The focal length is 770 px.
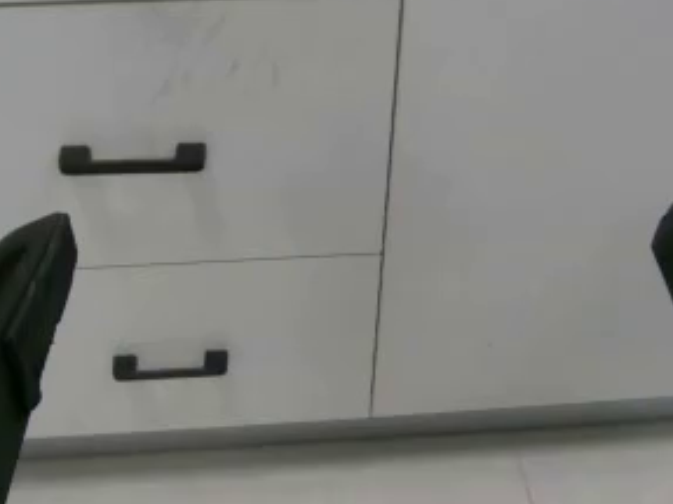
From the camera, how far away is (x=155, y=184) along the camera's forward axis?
0.569 metres

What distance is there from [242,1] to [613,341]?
473 mm

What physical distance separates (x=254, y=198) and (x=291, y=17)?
143 mm

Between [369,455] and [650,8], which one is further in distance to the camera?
[369,455]

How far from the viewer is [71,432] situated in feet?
2.381

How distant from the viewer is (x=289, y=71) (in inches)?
20.74

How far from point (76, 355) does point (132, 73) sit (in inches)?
10.78

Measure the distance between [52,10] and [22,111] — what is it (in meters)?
0.077

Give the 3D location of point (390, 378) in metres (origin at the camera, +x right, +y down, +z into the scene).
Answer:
(0.050, 0.122, 0.735)

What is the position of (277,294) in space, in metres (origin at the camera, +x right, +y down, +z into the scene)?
(-0.051, 0.036, 0.651)

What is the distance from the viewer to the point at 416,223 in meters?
0.620

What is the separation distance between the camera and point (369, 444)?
33.71 inches

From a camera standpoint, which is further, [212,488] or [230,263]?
[212,488]

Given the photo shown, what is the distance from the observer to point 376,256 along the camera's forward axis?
637mm

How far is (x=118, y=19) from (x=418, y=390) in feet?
1.452

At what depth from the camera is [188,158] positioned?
0.543 metres

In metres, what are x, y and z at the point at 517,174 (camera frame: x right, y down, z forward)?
(0.139, -0.060, 0.601)

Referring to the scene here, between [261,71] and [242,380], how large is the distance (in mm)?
311

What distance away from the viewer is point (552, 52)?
53.9 centimetres

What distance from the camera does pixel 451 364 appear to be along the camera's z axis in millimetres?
733

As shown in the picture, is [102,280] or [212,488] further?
[212,488]
